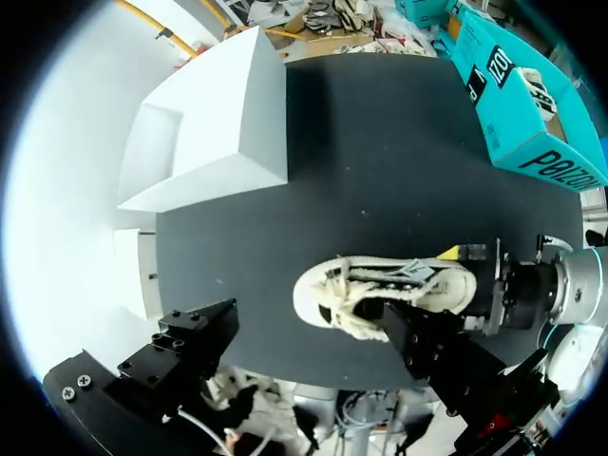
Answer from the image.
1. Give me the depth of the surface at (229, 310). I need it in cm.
9.0
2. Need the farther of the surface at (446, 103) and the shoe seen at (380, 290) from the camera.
surface at (446, 103)
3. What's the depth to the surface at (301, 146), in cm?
32.0
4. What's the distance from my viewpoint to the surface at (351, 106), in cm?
29.7
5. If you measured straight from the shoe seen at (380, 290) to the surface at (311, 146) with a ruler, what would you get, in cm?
24.7
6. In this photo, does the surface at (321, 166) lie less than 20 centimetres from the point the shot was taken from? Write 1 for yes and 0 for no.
0
